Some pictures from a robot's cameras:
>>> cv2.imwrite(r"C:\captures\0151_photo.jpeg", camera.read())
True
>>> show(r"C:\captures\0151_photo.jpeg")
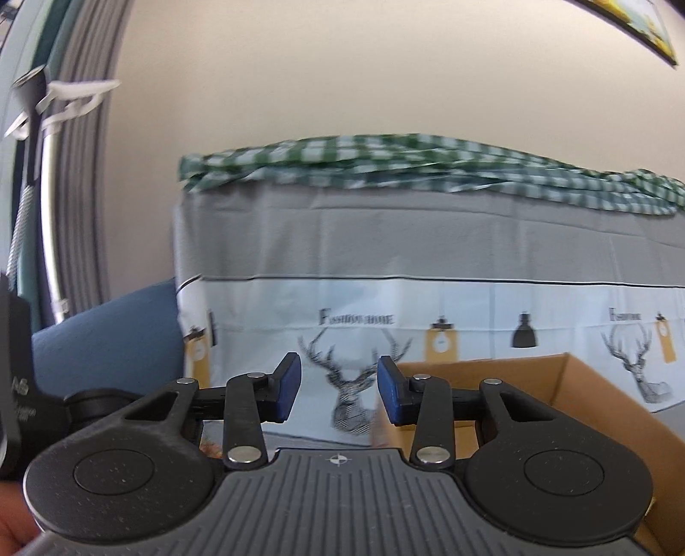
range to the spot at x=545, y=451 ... 51 millimetres.
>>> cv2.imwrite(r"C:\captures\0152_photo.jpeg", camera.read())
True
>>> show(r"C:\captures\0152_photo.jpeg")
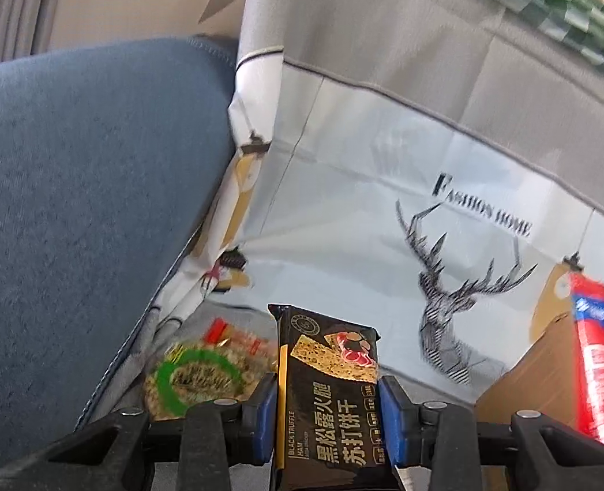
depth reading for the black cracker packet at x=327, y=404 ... 132 millimetres.
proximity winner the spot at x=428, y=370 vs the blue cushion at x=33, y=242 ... The blue cushion at x=33, y=242.
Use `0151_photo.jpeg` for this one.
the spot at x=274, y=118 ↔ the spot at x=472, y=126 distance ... 494 millimetres.
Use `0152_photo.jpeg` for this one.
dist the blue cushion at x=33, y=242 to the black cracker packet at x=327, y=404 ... 123 millimetres.
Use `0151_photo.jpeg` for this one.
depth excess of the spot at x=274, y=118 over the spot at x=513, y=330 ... 174 millimetres.
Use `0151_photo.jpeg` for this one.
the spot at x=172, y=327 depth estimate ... 443 millimetres.
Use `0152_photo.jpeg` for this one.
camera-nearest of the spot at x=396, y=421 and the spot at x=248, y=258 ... The spot at x=396, y=421.
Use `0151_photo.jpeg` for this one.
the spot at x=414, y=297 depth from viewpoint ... 550 millimetres.
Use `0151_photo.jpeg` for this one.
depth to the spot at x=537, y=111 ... 654 millimetres.
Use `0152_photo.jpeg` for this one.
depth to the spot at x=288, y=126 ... 447 millimetres.
